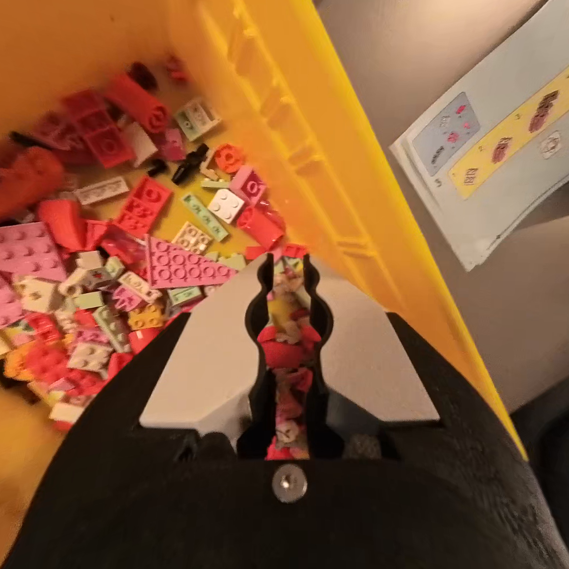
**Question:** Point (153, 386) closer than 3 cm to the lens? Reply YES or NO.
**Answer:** NO

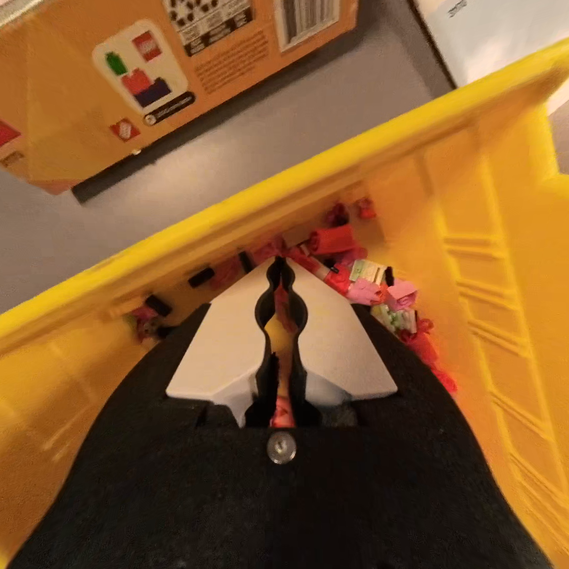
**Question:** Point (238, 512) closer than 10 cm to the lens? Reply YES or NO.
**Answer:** YES

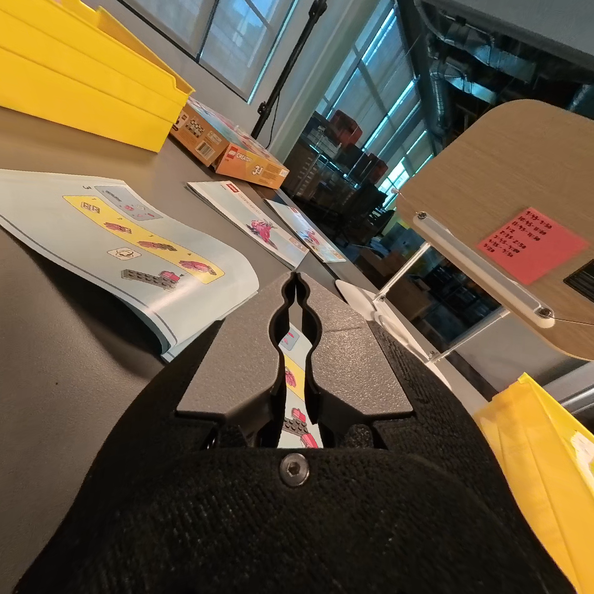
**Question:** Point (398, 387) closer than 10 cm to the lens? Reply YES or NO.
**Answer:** YES

